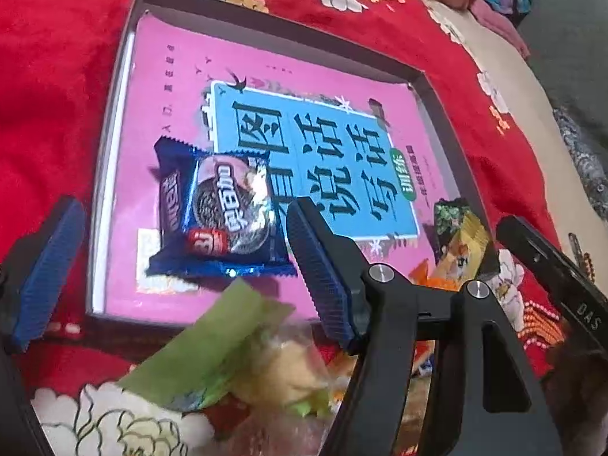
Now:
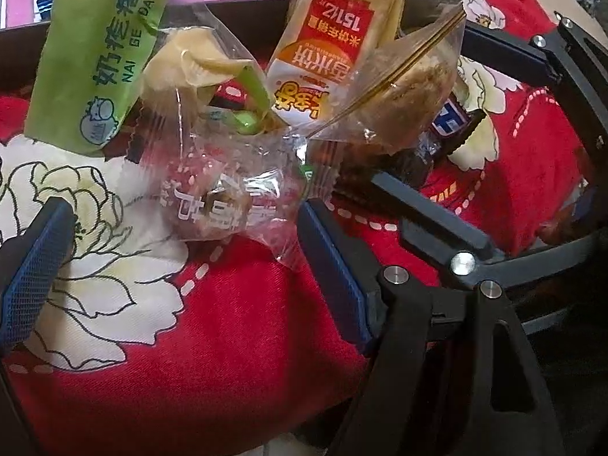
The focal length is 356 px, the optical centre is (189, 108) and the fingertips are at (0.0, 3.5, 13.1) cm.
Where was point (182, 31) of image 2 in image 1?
[283, 347]
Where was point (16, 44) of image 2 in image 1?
[133, 327]
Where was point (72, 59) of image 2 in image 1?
[189, 362]
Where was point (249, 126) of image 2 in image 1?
[304, 417]
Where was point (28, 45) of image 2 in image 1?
[143, 329]
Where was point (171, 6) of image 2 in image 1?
[281, 326]
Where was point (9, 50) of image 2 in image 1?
[122, 326]
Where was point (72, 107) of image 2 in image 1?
[173, 387]
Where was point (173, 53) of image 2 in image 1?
[274, 374]
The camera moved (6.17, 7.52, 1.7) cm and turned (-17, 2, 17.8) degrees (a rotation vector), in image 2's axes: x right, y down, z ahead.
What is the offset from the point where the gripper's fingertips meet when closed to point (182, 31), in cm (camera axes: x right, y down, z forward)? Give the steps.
In image 1: (283, 347)
Lens distortion: too large to triangulate
Depth: about 12.4 cm
Right of the camera = (x - centre x) * depth / focal length = (182 - 189) * 12.4 / 356 = -0.2 cm
Down from the camera = (y - centre y) * depth / focal length = (31 - 108) * 12.4 / 356 = -2.7 cm
From the fingertips = (right, down, depth) - fingertips = (-0.2, -2.7, 12.4) - (0.0, 3.5, 13.1) = (-0.2, -6.2, -0.7) cm
Between the fingers? no
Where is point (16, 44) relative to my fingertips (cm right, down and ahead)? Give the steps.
In image 1: (133, 327)
Lens distortion: too large to triangulate
Depth: about 12.4 cm
Right of the camera: about -6.6 cm
Down from the camera: about -2.5 cm
From the fingertips = (right, down, depth) - fingertips = (-6.6, -2.5, 12.4) - (0.0, 3.5, 13.1) = (-6.6, -6.0, -0.7) cm
Between the fingers? no
